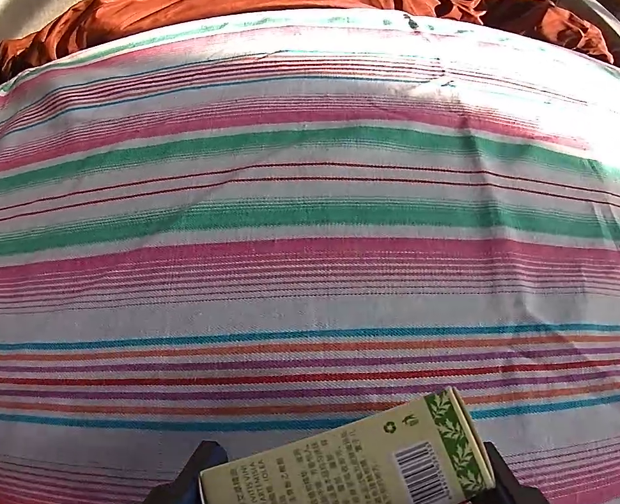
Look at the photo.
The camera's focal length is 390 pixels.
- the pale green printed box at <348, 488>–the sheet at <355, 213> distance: 10.7 centimetres.
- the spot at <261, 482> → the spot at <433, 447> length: 4.3 centimetres.
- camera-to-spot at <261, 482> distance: 8.1 centimetres.
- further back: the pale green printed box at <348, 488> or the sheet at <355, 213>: The sheet.
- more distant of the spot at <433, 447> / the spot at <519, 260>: The spot at <519, 260>.
